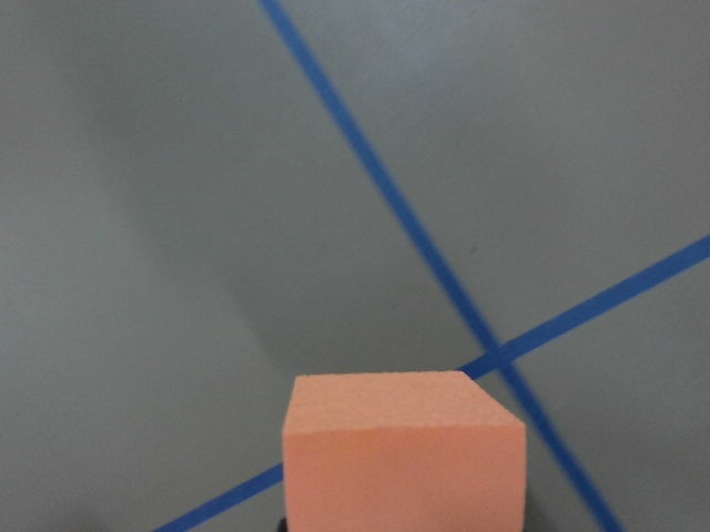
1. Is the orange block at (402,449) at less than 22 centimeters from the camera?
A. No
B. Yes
B
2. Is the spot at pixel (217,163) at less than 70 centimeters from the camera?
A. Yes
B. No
A
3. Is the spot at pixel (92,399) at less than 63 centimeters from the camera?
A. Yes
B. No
A
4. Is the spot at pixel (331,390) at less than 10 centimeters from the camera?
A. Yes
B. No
B
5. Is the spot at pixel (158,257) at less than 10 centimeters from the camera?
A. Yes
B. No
B
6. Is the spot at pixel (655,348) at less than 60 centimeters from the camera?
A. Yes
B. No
A
